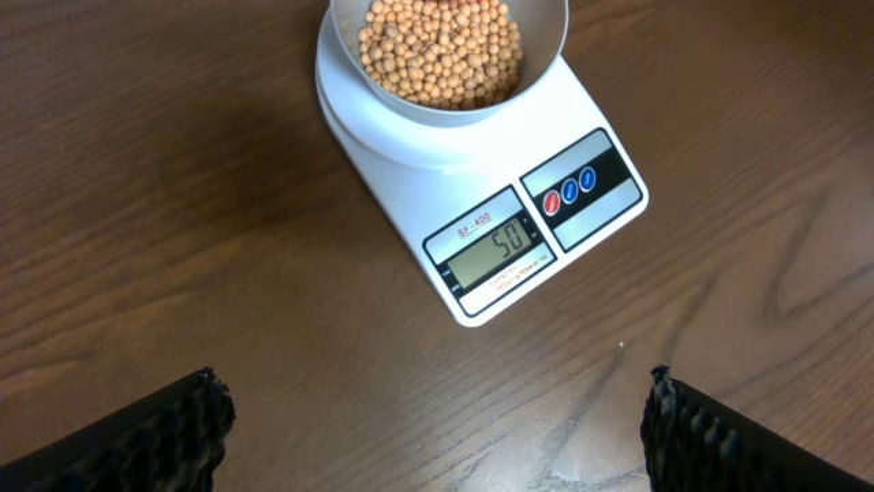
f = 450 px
**Question:** lateral delta fingertips to the display at (505, 241)
Report lengths in m. Positive means right.
**Answer:** 0.040

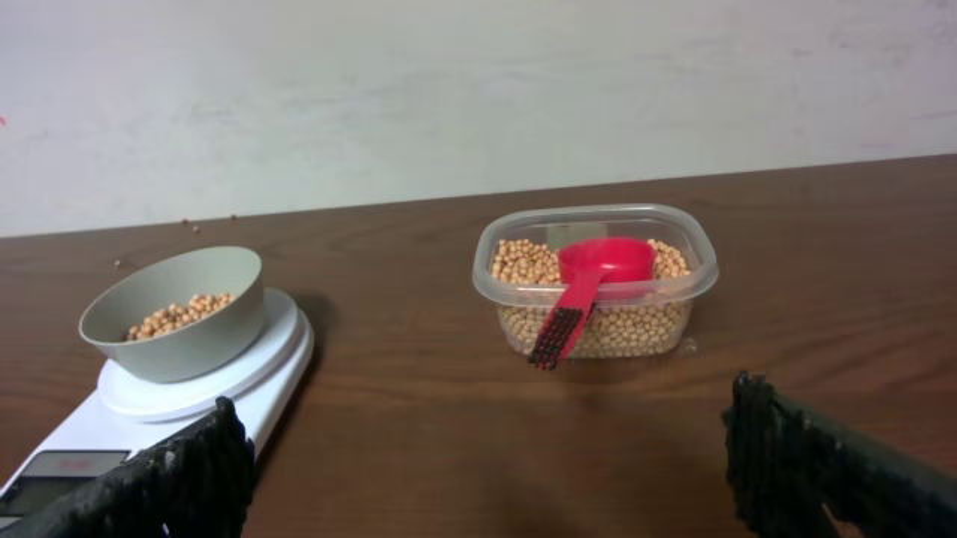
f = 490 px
**Question:** lateral delta fingertips to the red scoop at (609, 259)
Report lengths in m. Count right as positive.
**Answer:** 0.093

